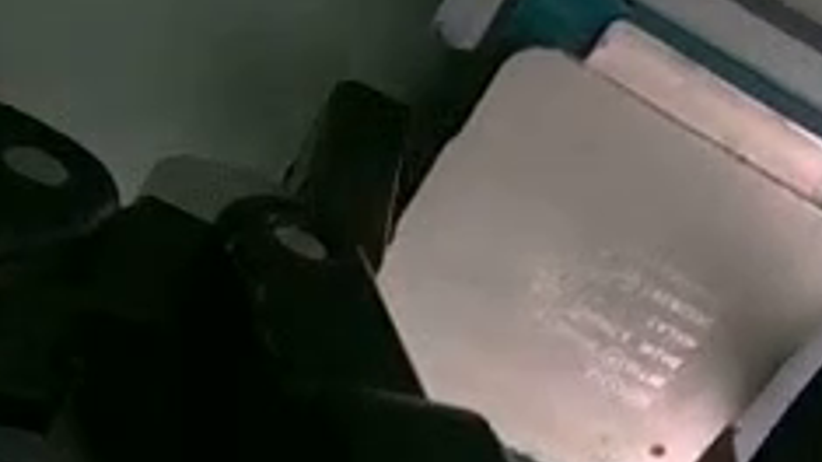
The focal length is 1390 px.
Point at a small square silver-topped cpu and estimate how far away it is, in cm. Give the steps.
Pixel: (606, 271)
Edges: (450, 147), (772, 376)
Size in pixels = √((772 − 450)² + (376 − 147)²) = 395 px
Actual size ≈ 4.3 cm
Depth = focal length × actual size / size in pixels = 1390 × 4.3 / 395 = 15.1 cm
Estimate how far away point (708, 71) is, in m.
0.136
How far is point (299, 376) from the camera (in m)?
0.094
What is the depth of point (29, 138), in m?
0.106
